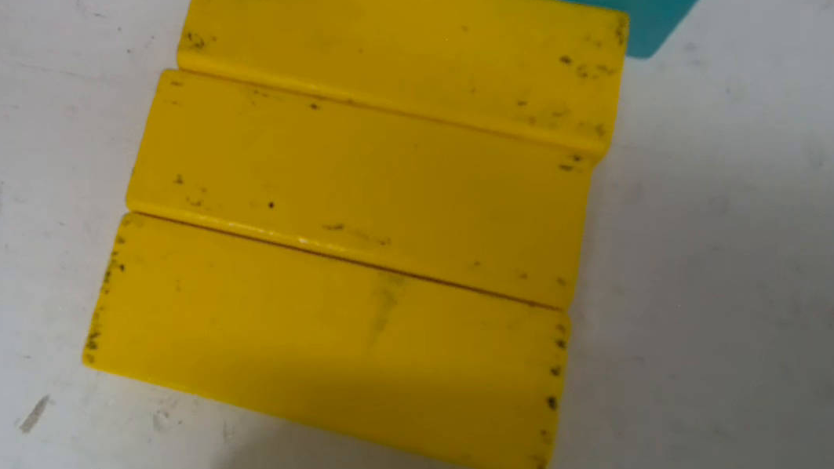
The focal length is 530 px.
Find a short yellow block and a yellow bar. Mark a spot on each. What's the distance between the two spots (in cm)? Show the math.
Short yellow block: at (419, 197), depth ≈ 10.4 cm
Yellow bar: at (460, 52), depth ≈ 10.7 cm
Difference across the image ≈ 2.9 cm
Depth difference = 10.7 - 10.4 = 0.3 cm
Straight-line distance = √(difference across the image² + depth difference²) = √(2.9² + 0.3²) = 2.9 cm
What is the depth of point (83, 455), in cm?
11.3
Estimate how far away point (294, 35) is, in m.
0.110
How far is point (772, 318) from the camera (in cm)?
11.0
